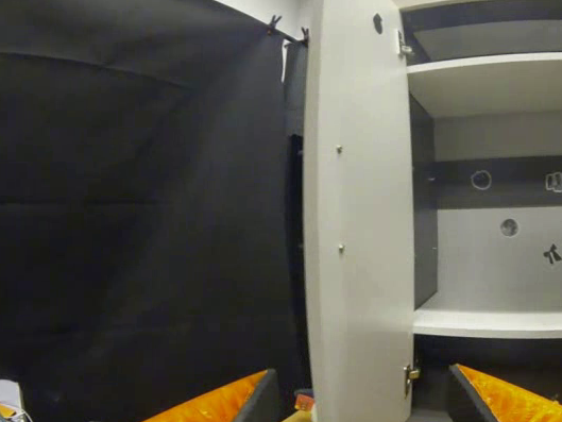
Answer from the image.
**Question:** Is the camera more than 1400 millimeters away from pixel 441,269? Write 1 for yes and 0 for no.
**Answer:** 0

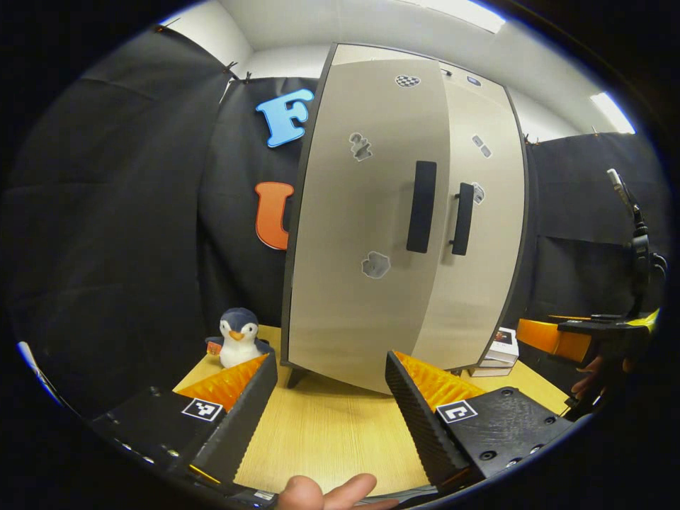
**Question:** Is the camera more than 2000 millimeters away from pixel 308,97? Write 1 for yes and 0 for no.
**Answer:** 0

